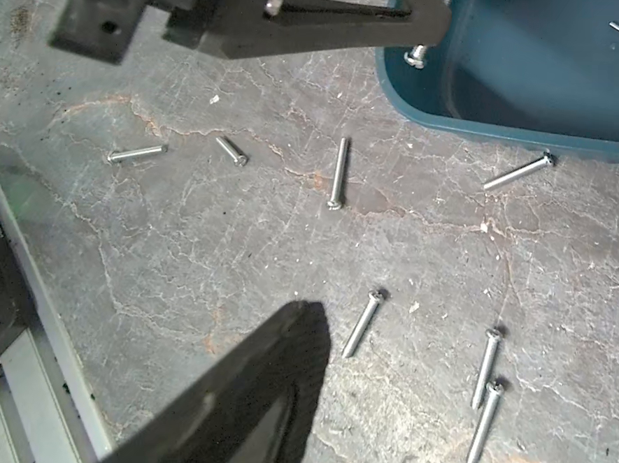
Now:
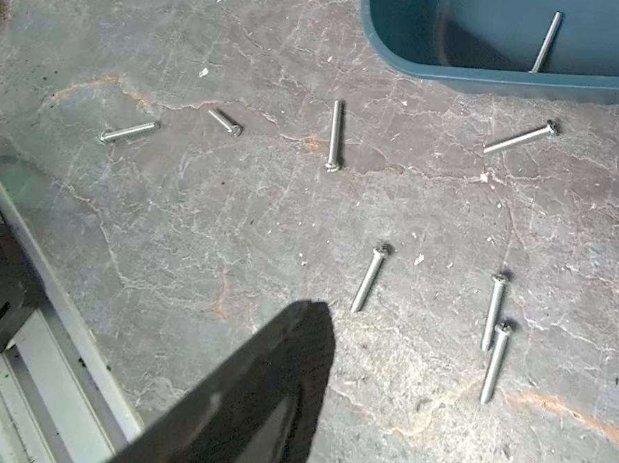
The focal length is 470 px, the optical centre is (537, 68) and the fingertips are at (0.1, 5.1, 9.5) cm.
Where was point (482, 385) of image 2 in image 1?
[470, 445]
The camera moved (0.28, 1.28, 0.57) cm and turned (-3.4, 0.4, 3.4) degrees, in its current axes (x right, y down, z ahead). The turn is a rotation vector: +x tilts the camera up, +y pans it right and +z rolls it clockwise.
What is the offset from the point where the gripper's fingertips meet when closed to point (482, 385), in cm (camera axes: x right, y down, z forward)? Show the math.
Match in image 1: (470, 445)
Lens distortion: small, but non-square pixels can throw off triangulation
Depth by eye ≈ 23.5 cm
Right of the camera ≈ -2.7 cm
Down from the camera ≈ 14.8 cm
From the fingertips = (right, down, depth) - fingertips = (-2.7, 14.8, 23.5) - (0.1, 5.1, 9.5) = (-2.8, 9.7, 14.0) cm
If I closed now, would that point be between the fingertips? no
